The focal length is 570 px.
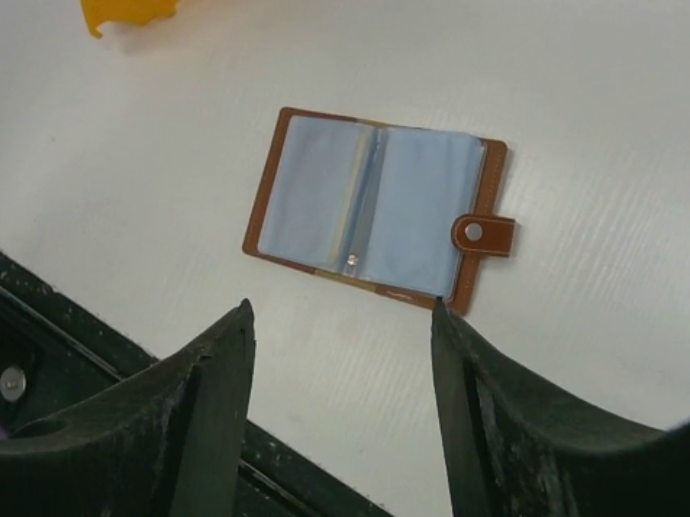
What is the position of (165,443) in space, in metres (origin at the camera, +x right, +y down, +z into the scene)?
(-0.026, 0.027, 0.085)

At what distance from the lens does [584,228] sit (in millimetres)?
304

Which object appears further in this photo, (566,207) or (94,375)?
(94,375)

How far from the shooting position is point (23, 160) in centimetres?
50.2

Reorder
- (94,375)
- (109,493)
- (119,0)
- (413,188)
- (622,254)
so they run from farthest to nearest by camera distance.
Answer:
(94,375)
(119,0)
(413,188)
(622,254)
(109,493)

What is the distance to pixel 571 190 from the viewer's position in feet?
1.01

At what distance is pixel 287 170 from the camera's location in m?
0.38

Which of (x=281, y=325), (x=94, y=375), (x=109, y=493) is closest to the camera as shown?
(x=109, y=493)

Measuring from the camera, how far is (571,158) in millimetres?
310

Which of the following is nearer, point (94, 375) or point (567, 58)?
point (567, 58)

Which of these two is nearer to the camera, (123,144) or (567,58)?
(567,58)

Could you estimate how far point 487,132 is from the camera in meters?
0.33

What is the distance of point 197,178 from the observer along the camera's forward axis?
419 mm

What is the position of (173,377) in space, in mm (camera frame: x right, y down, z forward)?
(-30, 20, 99)

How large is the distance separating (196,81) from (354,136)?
0.15 metres

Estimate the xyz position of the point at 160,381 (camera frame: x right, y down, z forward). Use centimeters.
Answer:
(-3.1, 2.1, 9.7)

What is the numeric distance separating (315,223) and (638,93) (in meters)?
0.20

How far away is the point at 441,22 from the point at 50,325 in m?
0.38

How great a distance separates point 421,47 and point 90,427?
1.077 feet

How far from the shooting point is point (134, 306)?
434 mm

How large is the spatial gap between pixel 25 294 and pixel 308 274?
0.893ft

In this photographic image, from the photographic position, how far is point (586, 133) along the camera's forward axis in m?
0.31

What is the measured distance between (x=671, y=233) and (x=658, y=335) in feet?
0.17
